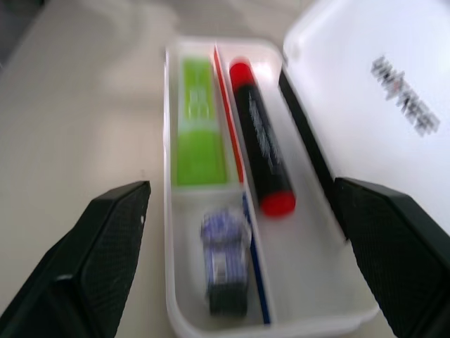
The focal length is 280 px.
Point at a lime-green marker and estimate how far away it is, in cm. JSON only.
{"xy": [200, 158], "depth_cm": 15.0}
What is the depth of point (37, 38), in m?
0.228
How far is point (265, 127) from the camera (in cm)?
16.0
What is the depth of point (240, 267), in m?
0.119
